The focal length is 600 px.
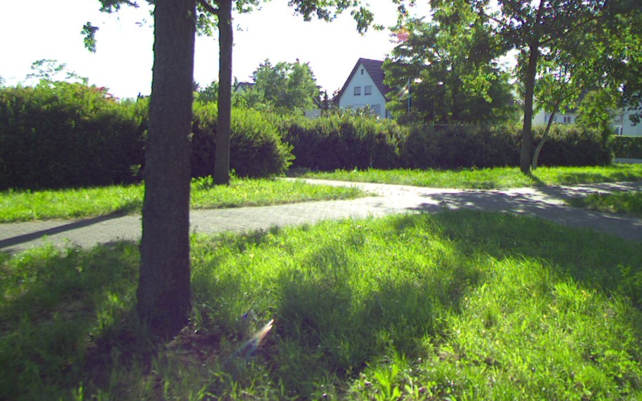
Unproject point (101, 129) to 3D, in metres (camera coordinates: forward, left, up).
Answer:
(13.85, 5.16, 1.59)

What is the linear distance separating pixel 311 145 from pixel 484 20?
8346 mm

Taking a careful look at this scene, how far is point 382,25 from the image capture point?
578 inches

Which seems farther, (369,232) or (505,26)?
(505,26)

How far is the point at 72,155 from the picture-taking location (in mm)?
13368

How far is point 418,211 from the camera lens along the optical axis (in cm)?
929

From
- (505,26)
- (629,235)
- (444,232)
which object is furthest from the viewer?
(505,26)

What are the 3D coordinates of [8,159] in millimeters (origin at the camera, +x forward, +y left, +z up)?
(12665, 6687, 840)

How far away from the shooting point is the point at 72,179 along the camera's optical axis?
44.3 feet

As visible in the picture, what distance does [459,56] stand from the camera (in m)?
21.0

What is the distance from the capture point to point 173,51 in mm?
3813

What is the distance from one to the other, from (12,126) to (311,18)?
6.87 metres

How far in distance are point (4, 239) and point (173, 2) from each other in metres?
4.33

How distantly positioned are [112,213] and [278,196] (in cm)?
318

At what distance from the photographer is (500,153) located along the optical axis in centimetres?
3081

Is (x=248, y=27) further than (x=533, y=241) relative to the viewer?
Yes

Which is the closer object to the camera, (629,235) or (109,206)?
(629,235)

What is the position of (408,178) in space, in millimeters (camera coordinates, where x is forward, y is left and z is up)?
(17457, -2551, 615)

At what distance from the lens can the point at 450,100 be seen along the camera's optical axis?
144ft

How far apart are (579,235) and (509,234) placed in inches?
37.4

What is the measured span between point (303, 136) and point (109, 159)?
12.1 meters

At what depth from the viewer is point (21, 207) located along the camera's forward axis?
8.70 meters

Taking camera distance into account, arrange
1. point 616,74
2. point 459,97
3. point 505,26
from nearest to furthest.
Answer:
point 505,26 < point 616,74 < point 459,97
